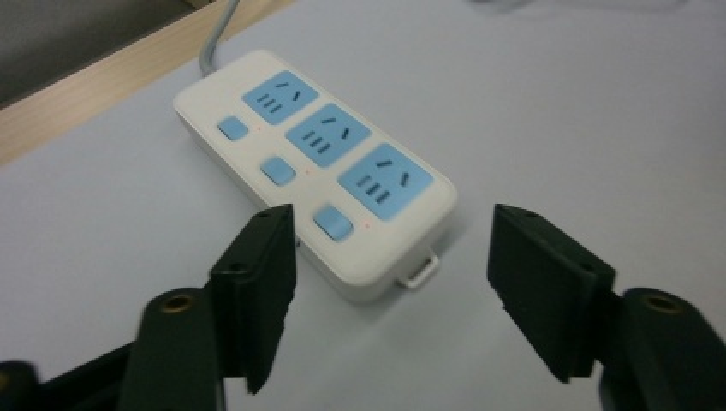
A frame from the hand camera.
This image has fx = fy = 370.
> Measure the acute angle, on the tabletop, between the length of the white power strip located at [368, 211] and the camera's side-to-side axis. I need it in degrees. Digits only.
46
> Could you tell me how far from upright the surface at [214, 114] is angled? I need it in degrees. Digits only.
87
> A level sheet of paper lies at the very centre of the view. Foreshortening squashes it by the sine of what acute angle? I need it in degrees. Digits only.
57
